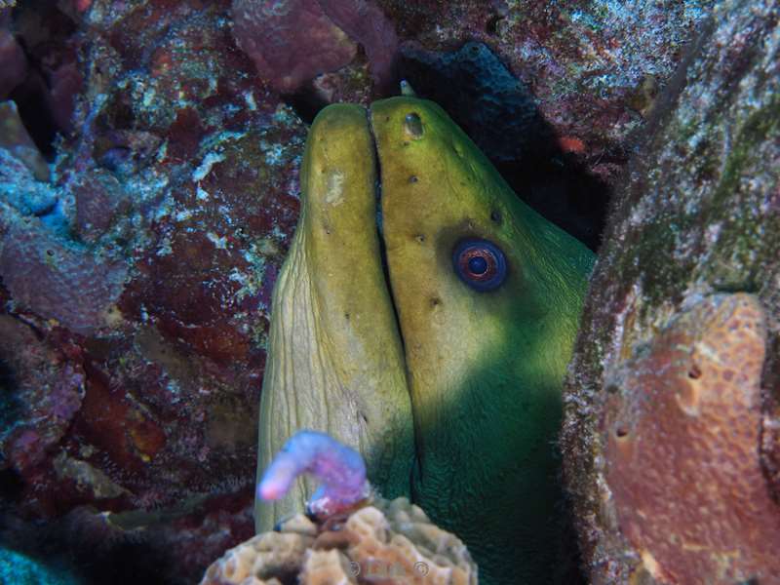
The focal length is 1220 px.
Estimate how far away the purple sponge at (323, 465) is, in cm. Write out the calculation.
Edge pixels: (257, 486), (371, 487)
Physical size ≈ 2.4 cm
Size in the image = √((371 - 257)² + (487 - 486)²) = 114 px
Depth = focal length · physical size / size in the image = 1220 · 2.4 / 114 = 25.7 cm
